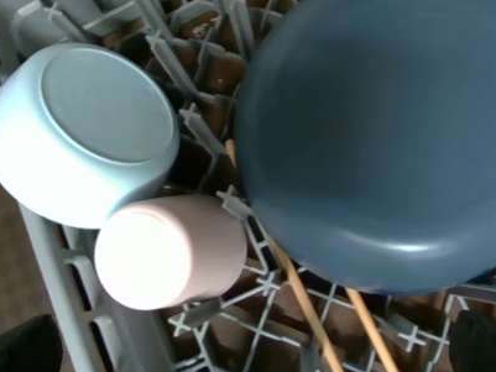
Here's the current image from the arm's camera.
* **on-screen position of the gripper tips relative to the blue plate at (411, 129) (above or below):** below
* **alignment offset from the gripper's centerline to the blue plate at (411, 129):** right 8.1 centimeters, then up 2.1 centimeters
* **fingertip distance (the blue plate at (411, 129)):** 15.0 centimeters
